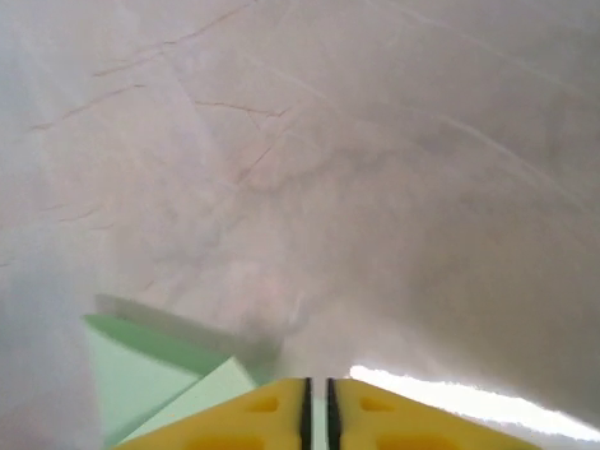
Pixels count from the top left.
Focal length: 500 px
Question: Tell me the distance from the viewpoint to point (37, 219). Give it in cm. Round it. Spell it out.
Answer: eighteen centimetres

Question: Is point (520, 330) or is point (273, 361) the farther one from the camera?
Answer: point (273, 361)

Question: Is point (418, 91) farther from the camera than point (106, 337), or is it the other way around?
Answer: point (106, 337)

